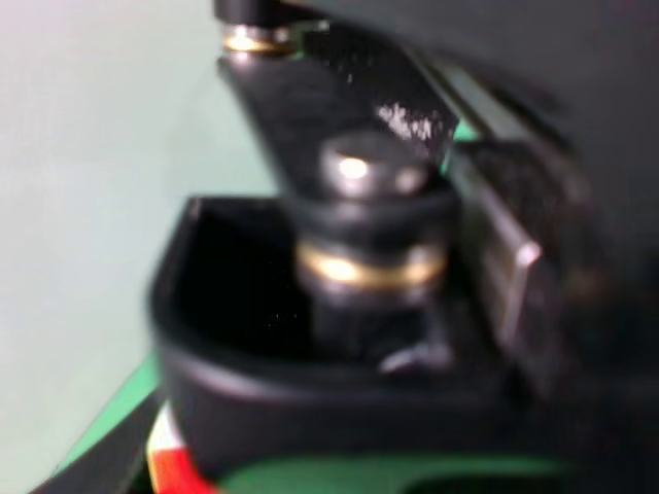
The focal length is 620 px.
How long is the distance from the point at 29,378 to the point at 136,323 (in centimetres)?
8.1

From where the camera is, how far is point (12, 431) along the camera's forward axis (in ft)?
1.43

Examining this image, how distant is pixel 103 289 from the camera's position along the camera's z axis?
1.481ft

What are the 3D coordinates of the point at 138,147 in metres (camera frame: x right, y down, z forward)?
(-0.135, -0.071, 0.432)

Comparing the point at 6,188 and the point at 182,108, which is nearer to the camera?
the point at 6,188

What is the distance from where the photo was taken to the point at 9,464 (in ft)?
1.44

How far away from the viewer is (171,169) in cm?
45.7

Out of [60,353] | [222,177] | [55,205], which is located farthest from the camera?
[222,177]

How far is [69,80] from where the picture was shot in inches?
15.12

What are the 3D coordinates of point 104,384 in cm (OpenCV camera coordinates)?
(-17.4, 10.1, 47.6)

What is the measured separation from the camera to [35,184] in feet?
1.28

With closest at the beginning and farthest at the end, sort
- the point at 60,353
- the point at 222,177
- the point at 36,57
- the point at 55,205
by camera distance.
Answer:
the point at 36,57
the point at 55,205
the point at 60,353
the point at 222,177

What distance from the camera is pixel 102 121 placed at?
40.7 cm

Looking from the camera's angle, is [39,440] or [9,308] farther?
[39,440]

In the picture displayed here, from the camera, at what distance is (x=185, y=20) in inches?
16.63

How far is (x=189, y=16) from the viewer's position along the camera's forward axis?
42.3 cm

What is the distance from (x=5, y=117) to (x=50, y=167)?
40 millimetres

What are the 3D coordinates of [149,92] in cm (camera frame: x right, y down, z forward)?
(-12.4, -10.7, 42.2)

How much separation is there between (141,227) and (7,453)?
18.0 cm

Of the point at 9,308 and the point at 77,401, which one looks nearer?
the point at 9,308

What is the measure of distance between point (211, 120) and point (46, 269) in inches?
6.11

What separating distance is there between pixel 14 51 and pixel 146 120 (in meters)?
0.09
